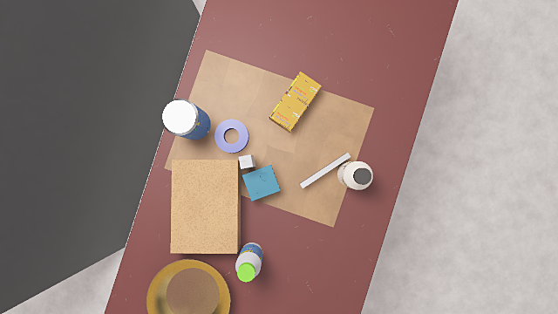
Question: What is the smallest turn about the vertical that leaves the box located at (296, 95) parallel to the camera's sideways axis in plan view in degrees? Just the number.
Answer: 55

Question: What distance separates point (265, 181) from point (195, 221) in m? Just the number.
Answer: 0.15

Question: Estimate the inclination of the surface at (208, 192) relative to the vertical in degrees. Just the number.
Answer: 90

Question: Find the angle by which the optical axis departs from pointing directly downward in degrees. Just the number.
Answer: 1

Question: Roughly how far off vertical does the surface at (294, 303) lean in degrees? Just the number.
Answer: 90

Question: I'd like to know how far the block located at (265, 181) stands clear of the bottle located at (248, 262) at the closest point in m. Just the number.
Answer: 0.09

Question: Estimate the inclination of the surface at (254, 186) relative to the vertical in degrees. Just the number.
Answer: 89

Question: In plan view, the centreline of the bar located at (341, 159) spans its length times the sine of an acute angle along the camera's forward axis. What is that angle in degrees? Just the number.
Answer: 33

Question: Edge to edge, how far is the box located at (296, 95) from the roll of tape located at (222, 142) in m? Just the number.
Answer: 0.05

